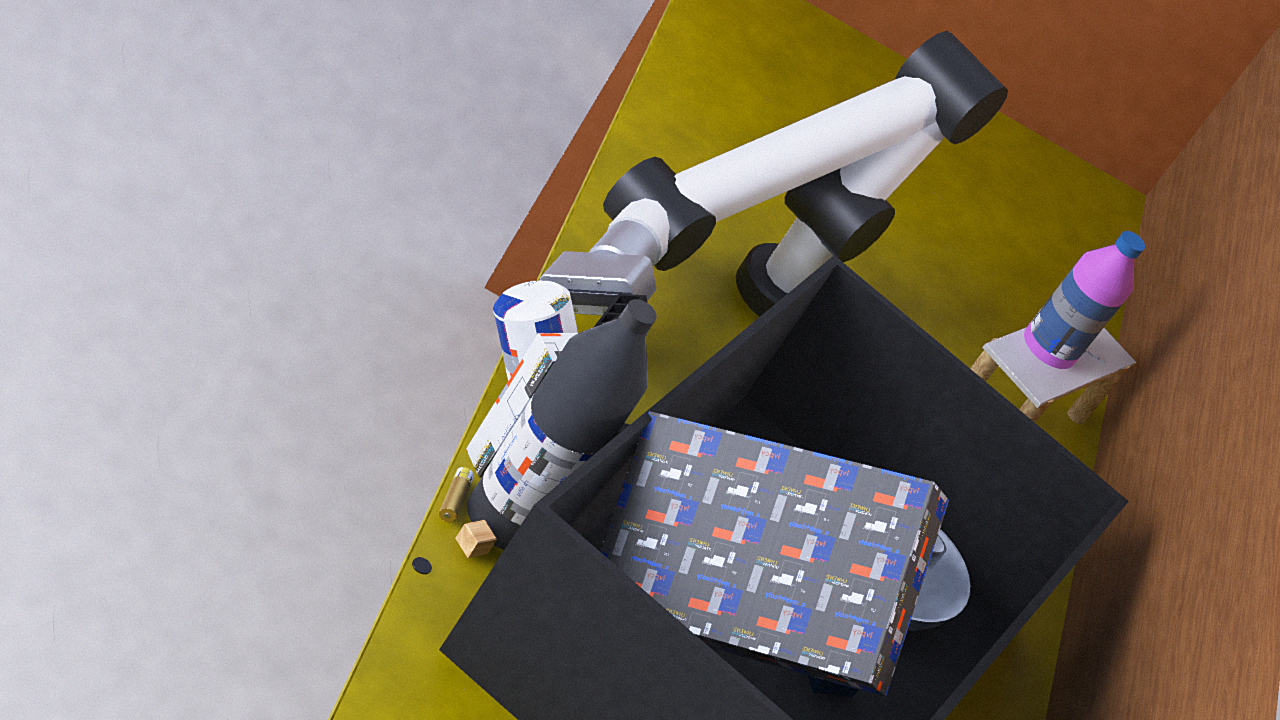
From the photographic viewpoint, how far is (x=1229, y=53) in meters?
3.71

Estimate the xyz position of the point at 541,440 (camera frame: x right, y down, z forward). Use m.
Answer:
(-0.094, 0.077, 2.786)

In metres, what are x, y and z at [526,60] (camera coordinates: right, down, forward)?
(-0.181, -0.478, 4.648)

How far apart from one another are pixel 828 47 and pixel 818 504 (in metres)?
1.21

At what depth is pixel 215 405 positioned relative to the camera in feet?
12.54

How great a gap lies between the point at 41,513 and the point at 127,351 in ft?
1.07

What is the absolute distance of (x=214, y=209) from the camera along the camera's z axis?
13.382ft

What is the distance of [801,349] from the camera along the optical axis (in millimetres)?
3132

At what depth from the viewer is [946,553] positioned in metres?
3.10

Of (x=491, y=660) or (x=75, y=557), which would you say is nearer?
(x=491, y=660)

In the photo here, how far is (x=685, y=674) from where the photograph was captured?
2603mm

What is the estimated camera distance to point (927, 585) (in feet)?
10.15

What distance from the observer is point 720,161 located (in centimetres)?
316.8

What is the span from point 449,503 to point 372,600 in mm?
879

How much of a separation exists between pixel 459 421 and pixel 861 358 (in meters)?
1.04

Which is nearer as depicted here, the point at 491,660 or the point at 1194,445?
the point at 491,660

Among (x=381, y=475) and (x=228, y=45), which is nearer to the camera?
(x=381, y=475)
